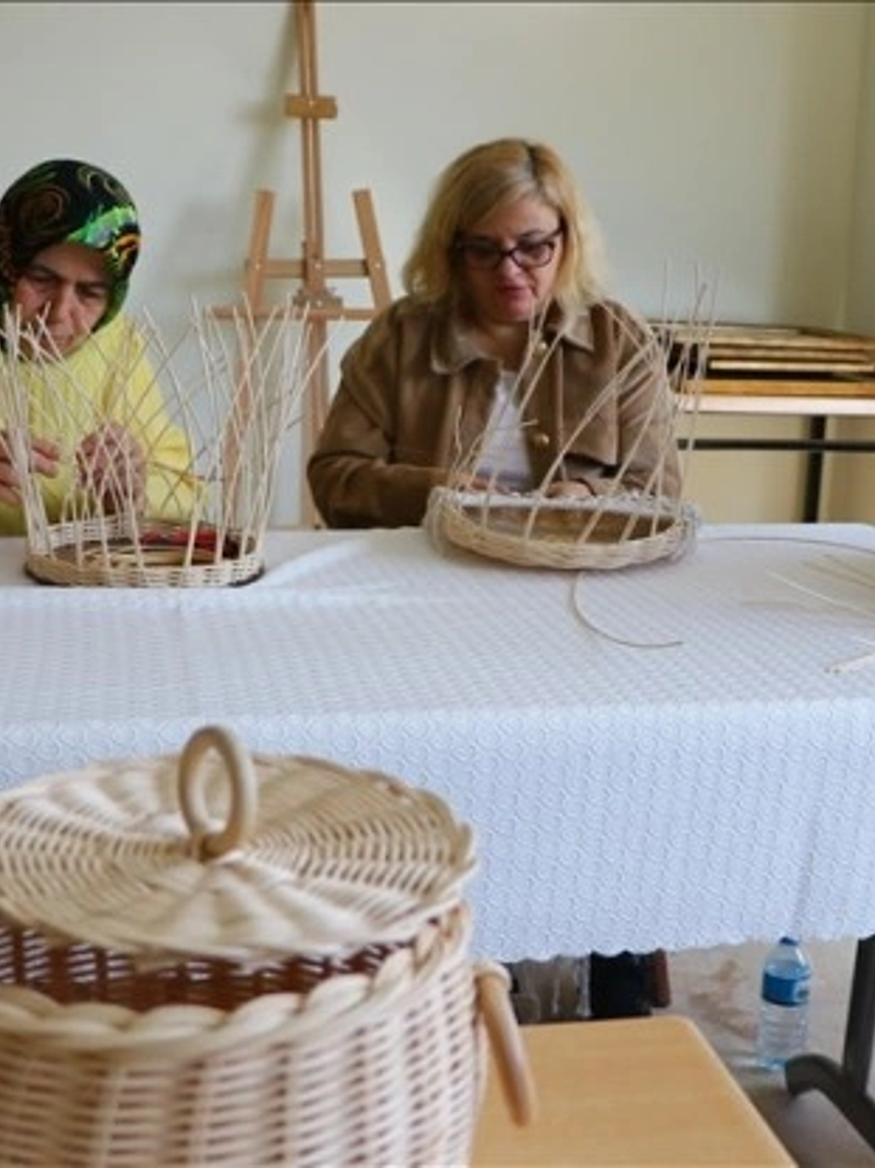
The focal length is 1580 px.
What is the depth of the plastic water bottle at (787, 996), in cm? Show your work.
Edges: (790, 936), (775, 1073)
True size ≈ 20.2 cm
Size in the image = √((790 − 775)² + (1073 − 936)²) = 138 px
Distance from the camera = focal length × true size / size in the image = 1580 × 20.2 / 138 = 231.3 cm
